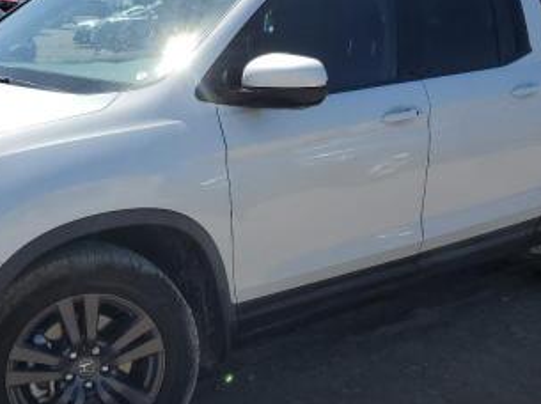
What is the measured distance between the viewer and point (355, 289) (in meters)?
3.85

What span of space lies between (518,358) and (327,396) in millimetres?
1083

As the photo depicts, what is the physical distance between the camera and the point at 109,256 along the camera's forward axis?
9.86 feet

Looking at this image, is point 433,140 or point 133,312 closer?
point 133,312

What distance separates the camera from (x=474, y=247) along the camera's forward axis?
439cm

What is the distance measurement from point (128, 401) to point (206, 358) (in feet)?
1.44

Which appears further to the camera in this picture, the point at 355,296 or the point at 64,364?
the point at 355,296

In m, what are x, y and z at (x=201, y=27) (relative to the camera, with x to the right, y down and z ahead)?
(-0.26, -0.66, 3.41)

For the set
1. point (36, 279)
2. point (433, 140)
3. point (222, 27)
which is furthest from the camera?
point (433, 140)

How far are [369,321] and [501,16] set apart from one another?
1.68m

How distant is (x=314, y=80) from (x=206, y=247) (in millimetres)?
708

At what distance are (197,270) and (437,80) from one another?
4.79ft

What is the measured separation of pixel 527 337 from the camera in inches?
184

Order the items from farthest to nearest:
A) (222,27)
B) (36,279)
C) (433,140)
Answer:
(433,140)
(222,27)
(36,279)

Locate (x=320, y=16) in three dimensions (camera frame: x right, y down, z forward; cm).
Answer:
(20, -76, 372)

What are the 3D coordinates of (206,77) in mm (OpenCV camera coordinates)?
(-233, -452, 3250)

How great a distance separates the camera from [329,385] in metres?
4.00

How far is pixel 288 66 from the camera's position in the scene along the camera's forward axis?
311cm

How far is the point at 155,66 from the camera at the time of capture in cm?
331

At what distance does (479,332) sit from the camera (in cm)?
472

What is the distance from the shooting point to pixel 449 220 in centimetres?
419

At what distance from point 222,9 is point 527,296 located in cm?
278

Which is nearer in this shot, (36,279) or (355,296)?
(36,279)
